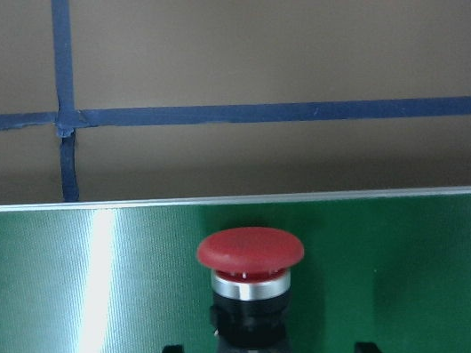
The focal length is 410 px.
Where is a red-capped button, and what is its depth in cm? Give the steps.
Location: (246, 249)
Edge pixels: (197, 250), (303, 250)
Span in the image = 303 - 197 = 106 px
Actual span ≈ 4.3 cm
Distance from the camera = focal length · actual span / span in the image = 410 · 4.3 / 106 = 16.6 cm
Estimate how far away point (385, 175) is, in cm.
24.0
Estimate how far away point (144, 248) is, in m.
0.18
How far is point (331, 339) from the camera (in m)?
0.18
